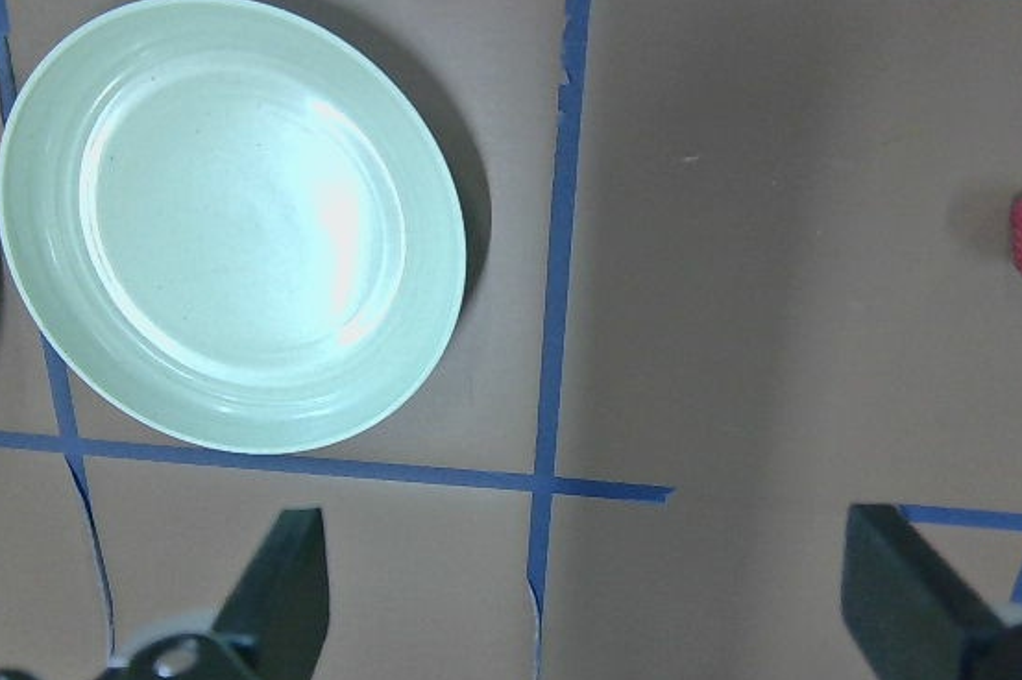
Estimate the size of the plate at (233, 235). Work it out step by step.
Actual size ≈ 19.6 cm
Opposite edges: (54, 48), (405, 398)
Size in the image = sqrt((405 - 54)^2 + (398 - 48)^2) = 496 px
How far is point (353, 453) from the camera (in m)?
0.424
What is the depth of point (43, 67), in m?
0.335
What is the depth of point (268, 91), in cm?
35.0
